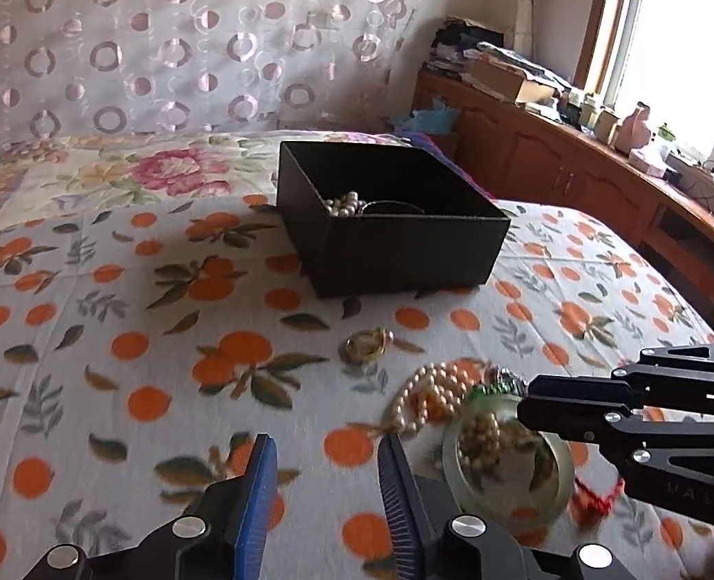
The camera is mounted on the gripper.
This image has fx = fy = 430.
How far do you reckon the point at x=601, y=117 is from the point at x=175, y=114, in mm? 1937
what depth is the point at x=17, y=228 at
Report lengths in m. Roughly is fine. 0.27
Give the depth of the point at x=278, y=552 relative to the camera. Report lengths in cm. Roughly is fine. 13
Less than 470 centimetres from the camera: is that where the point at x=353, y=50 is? Yes.
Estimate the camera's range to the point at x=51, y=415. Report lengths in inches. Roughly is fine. 6
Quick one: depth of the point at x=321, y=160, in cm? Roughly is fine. 33
